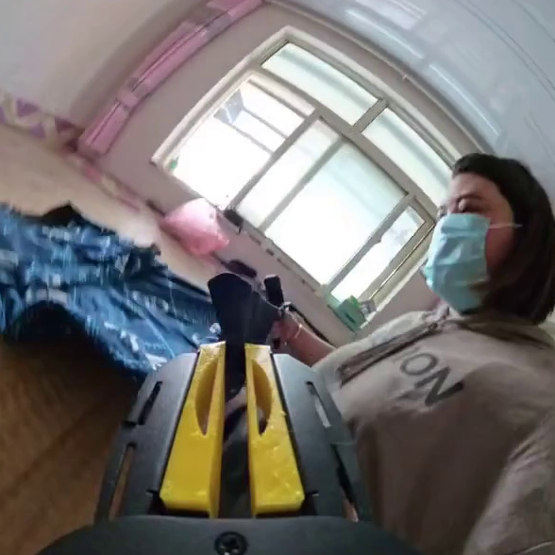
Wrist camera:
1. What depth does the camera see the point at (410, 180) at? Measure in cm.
207.5 centimeters
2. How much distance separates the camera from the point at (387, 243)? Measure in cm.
218.5 centimeters
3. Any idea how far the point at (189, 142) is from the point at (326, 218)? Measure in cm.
126.7 centimeters
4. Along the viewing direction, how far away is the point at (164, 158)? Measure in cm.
193.2 centimeters
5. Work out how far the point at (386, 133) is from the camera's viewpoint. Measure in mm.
2030 millimeters
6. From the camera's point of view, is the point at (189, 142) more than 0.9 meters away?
Yes
